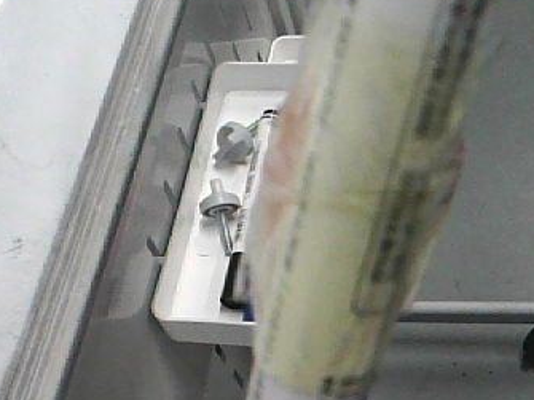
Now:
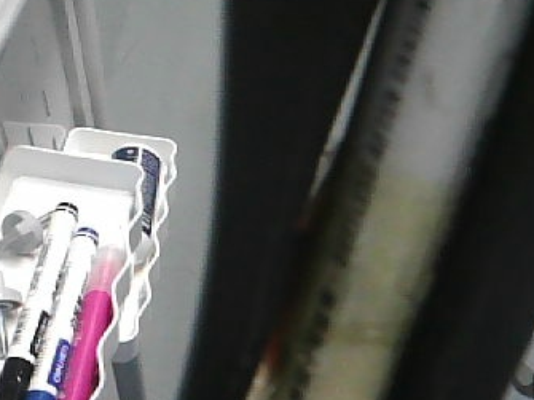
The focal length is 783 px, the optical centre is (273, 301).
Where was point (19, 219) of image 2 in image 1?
[230, 130]
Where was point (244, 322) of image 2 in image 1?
moved
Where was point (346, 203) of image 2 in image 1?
moved
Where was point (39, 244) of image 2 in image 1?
[250, 151]
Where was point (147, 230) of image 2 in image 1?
hidden
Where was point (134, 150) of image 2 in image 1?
hidden
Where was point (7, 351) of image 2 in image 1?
[231, 248]
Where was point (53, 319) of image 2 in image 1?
hidden
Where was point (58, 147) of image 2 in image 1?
[262, 59]
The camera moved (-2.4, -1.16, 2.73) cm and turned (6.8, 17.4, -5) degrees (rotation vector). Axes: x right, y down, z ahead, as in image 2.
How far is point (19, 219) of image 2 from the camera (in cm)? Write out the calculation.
Same point in image 1: (230, 130)
Lens distortion: small
Without the rotation = (230, 130) rotated by (-6.8, -17.4, 5) degrees = (-5, 204)
Disparity in x = -5 − 19 = -24 px
Pixels from centre = -5 − 273 = -278 px
Depth = (focal length × move right − pixels from centre × move ahead) / disparity = (783 × (-2.4) − (-278) × 2.73) / (-24) = (-1879.2 − (-758.94)) / (-24) = -1120.26 / (-24) = 46.7 cm
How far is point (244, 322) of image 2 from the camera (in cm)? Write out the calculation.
Same point in image 1: it moved, so can't triangulate
Estimated depth ≈ 8.0 cm
